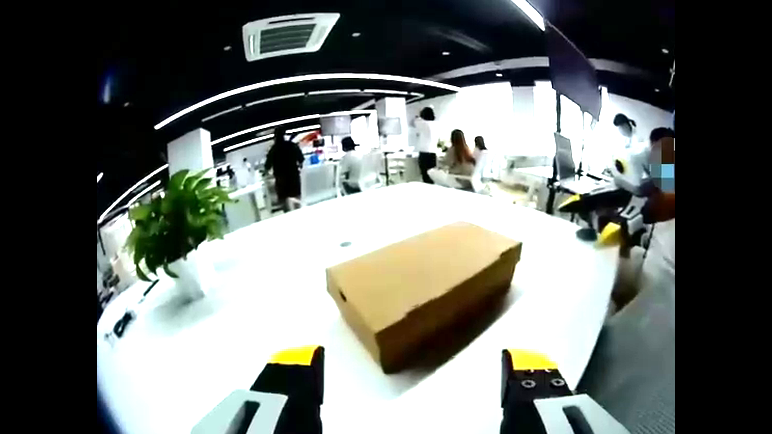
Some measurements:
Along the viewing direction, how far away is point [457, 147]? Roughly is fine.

roughly 2453 mm

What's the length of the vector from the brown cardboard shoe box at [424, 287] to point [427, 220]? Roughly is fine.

roughly 483 mm

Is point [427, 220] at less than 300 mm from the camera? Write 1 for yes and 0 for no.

0

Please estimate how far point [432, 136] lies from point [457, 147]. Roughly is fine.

roughly 820 mm

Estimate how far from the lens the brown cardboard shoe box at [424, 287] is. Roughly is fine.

roughly 252 mm

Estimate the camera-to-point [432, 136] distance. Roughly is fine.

roughly 3154 mm

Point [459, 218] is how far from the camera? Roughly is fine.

roughly 716 mm

